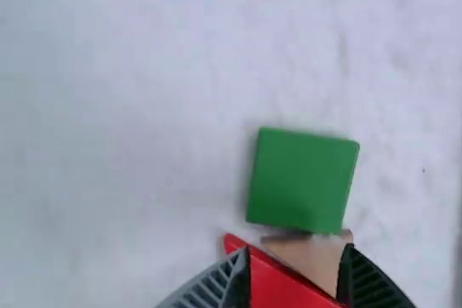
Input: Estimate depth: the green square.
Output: 0.134 metres.
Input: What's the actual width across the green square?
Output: 0.035 metres.
